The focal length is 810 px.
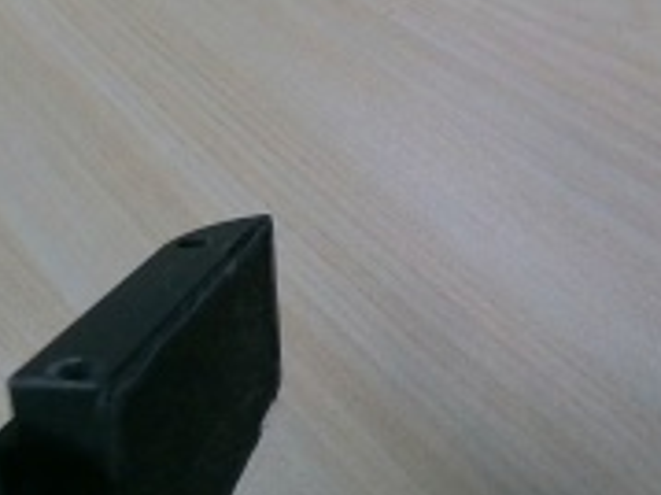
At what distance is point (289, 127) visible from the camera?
0.591 ft

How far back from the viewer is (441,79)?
0.177m

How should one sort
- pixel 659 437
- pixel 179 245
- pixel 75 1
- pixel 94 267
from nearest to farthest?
1. pixel 179 245
2. pixel 659 437
3. pixel 94 267
4. pixel 75 1

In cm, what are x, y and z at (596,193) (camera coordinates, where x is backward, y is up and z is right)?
(-15.3, 1.0, 5.2)

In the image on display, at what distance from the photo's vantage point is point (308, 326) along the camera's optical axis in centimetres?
15.6

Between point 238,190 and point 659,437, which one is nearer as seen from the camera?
point 659,437

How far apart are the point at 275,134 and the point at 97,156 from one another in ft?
0.128

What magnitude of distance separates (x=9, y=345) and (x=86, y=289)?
1.7cm

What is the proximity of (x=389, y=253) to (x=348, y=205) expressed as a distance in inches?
0.58

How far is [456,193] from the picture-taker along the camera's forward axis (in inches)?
6.35

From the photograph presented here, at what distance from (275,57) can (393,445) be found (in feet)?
0.316

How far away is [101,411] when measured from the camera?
0.068 m

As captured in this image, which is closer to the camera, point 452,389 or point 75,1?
point 452,389

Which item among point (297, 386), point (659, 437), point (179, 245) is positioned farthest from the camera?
point (297, 386)

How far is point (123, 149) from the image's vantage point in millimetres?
188

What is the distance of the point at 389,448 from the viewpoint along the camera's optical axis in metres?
0.140

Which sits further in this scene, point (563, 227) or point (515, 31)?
point (515, 31)

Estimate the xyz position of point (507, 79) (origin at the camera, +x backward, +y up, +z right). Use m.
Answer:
(-0.172, 0.037, 0.039)

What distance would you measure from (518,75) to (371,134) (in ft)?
0.115

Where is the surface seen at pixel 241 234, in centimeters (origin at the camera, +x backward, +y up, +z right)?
(-9.5, 0.2, -0.9)

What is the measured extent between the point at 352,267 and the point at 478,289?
25 millimetres

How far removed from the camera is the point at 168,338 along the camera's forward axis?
0.248 ft

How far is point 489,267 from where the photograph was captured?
0.151 meters
